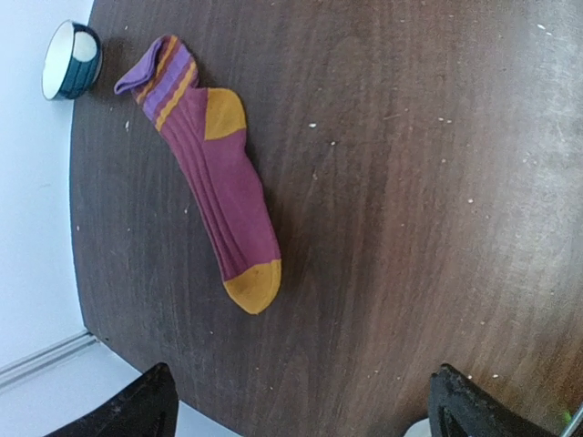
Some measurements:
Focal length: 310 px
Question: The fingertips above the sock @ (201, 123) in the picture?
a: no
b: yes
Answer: a: no

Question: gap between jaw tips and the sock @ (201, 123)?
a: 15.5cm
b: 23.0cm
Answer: b: 23.0cm

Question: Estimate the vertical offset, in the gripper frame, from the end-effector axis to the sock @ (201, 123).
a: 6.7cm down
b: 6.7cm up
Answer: b: 6.7cm up

